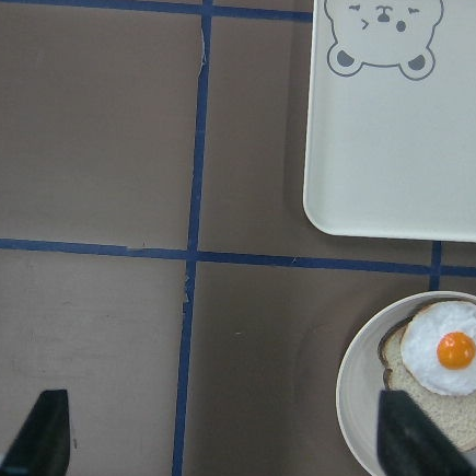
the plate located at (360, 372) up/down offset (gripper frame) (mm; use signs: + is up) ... -127
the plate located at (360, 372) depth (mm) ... 496
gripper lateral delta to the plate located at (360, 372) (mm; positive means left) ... -164
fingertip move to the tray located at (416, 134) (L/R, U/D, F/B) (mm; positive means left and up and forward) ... -219, 106, 348
